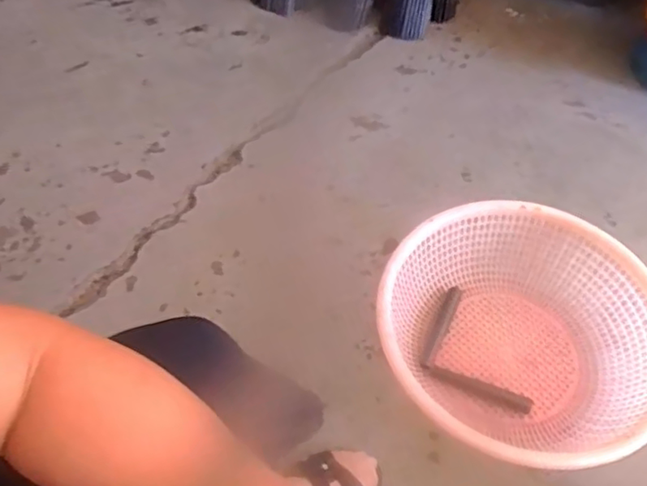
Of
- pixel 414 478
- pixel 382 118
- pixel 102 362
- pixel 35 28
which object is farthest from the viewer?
pixel 35 28

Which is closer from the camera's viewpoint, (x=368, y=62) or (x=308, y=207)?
(x=308, y=207)

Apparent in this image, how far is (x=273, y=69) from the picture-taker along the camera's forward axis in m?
1.34

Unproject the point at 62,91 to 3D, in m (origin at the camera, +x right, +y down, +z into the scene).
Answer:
(-0.547, -0.318, 1.293)

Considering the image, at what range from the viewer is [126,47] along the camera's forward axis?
4.513ft

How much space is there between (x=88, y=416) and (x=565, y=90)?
1229 mm

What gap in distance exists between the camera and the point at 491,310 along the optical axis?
982 millimetres

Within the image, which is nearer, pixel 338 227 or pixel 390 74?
pixel 338 227

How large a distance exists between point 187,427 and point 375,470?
0.54 m

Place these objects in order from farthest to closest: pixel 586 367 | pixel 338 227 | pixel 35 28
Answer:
1. pixel 35 28
2. pixel 338 227
3. pixel 586 367

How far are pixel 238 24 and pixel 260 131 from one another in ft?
1.13

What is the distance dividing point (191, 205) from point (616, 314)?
734 millimetres

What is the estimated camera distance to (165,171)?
1159 millimetres

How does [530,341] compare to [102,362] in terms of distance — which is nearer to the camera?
[102,362]

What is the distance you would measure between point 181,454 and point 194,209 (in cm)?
81.9

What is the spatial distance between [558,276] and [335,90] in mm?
625

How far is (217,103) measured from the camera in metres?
1.26

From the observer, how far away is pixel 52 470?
32.2 centimetres

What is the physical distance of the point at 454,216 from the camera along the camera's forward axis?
3.098 feet

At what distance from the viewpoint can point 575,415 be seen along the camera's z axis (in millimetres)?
867

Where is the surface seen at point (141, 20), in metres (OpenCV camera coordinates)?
(-0.421, -0.515, 1.423)

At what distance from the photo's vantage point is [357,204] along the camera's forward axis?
3.742 ft

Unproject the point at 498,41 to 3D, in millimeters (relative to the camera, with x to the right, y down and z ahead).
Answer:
(398, -459, 1373)
